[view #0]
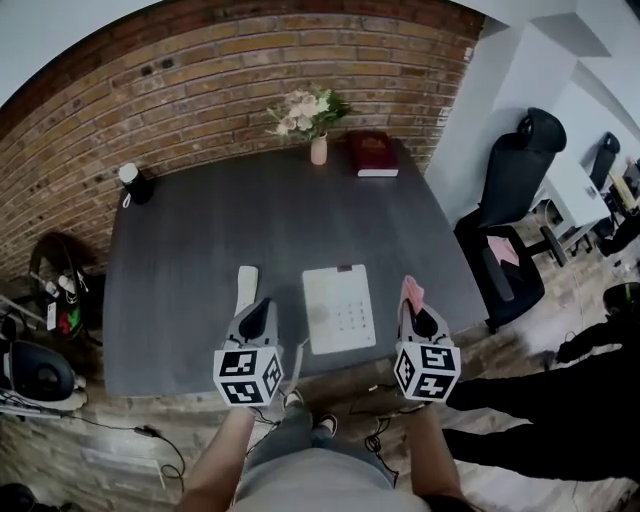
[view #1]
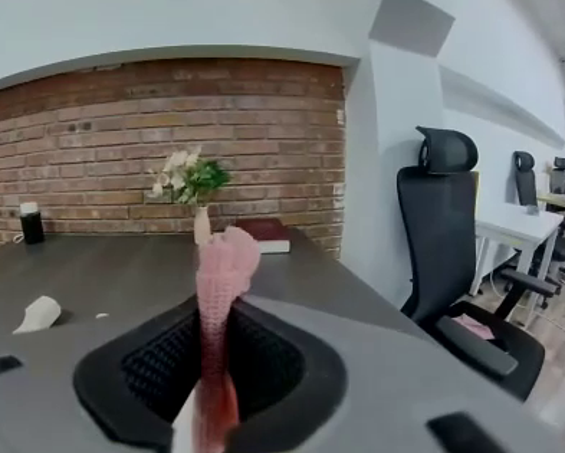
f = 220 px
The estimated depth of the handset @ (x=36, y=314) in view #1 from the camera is 210 mm.
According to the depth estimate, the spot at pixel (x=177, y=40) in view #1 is 462 mm from the camera.
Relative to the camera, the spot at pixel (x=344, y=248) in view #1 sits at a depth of 1017 mm.
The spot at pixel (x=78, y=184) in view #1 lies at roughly 577 mm from the camera.
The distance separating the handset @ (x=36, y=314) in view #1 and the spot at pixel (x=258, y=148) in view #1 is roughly 804 mm.
